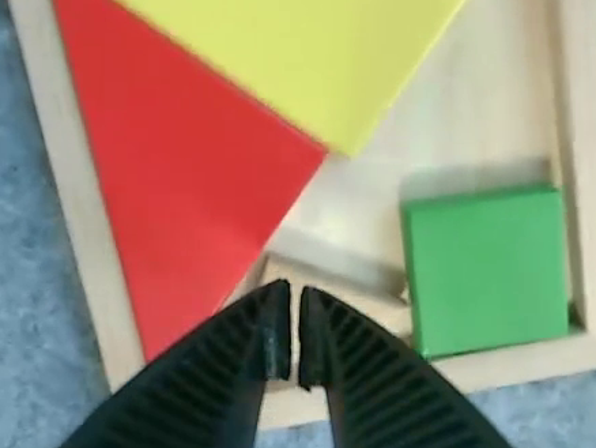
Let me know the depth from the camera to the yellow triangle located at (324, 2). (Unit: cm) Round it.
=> From the lens, the yellow triangle located at (324, 2) is about 12 cm away.
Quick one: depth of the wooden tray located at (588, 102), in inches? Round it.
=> The wooden tray located at (588, 102) has a depth from the camera of 5 in.
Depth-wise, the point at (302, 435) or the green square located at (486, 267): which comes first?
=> Of the two, the point at (302, 435) and the green square located at (486, 267), the one nearest the camera is the green square located at (486, 267).
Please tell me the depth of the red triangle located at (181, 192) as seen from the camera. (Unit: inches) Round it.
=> The camera sees the red triangle located at (181, 192) at a depth of 5 in.
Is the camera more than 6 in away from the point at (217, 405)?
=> no
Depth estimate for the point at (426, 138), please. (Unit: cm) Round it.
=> The point at (426, 138) lies at roughly 14 cm from the camera.
